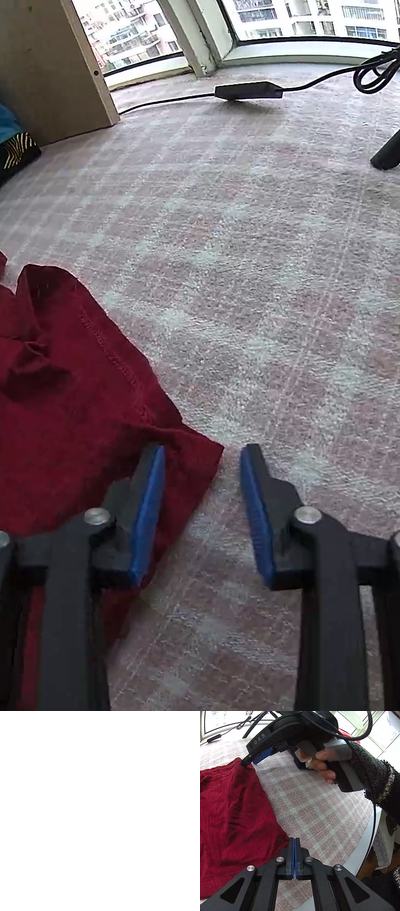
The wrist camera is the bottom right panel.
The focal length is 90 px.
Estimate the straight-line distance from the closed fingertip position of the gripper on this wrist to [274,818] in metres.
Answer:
0.045

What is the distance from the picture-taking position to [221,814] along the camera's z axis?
11.1 centimetres

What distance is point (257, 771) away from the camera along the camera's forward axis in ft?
0.591

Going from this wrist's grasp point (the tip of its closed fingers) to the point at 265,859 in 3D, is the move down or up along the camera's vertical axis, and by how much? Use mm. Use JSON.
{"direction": "down", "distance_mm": 29}

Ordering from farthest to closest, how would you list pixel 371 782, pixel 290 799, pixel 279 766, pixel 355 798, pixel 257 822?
pixel 355 798 → pixel 279 766 → pixel 290 799 → pixel 257 822 → pixel 371 782

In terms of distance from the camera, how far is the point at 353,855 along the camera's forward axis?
184mm

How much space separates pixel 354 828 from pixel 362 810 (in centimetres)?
10.0

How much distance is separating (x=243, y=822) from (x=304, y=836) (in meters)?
0.103

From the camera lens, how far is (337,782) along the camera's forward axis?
0.124 m

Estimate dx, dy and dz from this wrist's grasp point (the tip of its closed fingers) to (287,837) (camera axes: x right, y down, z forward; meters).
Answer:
(-0.012, 0.001, 0.016)

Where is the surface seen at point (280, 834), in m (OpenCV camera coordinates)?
(-0.030, 0.035, 0.137)

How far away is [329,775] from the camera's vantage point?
0.118 m

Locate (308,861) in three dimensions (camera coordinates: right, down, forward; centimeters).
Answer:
(0.8, 4.3, 7.2)

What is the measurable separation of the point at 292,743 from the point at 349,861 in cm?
25.0

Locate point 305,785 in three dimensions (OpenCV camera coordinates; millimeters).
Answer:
(12, -58, 211)

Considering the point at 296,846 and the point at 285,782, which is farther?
the point at 285,782

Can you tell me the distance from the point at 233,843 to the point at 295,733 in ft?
0.530

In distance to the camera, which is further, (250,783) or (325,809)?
(325,809)

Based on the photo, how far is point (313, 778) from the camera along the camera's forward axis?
23.4 cm

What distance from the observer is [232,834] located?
10.8 centimetres

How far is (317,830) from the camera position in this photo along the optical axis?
0.571 ft

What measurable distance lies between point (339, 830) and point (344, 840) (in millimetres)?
26

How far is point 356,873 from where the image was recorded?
0.165 metres

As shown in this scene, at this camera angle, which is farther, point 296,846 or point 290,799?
point 290,799

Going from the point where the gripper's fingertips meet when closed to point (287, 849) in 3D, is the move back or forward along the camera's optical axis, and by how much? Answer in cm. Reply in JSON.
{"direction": "back", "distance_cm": 3.6}

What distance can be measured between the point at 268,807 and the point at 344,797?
0.214 meters

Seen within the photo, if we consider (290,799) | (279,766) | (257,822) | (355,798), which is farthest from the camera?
(355,798)
